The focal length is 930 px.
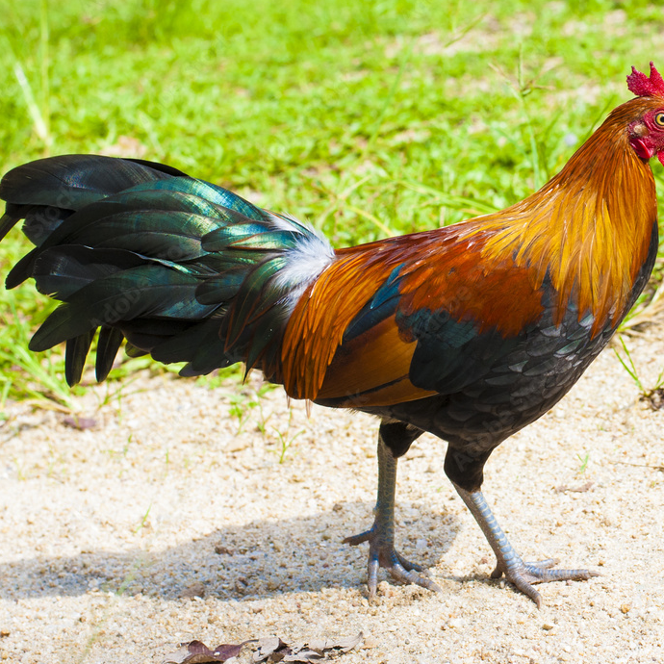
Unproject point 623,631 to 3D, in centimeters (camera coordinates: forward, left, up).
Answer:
(264, -82, -85)

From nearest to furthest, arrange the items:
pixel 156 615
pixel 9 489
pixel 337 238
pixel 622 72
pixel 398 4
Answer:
1. pixel 156 615
2. pixel 9 489
3. pixel 337 238
4. pixel 622 72
5. pixel 398 4

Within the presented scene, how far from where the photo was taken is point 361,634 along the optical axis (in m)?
2.82

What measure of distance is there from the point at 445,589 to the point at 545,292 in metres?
1.09

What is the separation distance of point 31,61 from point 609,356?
4.88m

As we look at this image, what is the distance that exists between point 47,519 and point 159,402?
0.72 meters

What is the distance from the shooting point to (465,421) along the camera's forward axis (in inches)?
103

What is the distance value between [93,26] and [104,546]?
5.22m

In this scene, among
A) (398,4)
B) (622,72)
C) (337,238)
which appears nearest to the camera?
(337,238)

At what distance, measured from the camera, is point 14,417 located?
13.7 ft

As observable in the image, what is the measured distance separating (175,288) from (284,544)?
1075 mm

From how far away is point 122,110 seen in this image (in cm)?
585

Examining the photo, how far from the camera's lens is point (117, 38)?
720cm

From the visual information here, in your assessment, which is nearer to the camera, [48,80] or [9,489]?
[9,489]

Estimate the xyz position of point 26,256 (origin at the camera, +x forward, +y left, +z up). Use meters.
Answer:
(2.80, 0.90, 0.22)

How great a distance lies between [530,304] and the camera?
8.16 ft

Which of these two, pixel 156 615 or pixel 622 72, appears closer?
pixel 156 615

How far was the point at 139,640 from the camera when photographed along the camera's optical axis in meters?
2.95

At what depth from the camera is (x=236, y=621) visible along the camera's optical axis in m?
2.96

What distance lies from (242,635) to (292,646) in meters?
0.18

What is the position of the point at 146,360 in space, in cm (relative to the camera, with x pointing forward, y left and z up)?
(436, 85, -13)

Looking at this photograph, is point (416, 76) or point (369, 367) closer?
point (369, 367)

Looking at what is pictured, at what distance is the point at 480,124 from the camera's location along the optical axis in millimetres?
5262
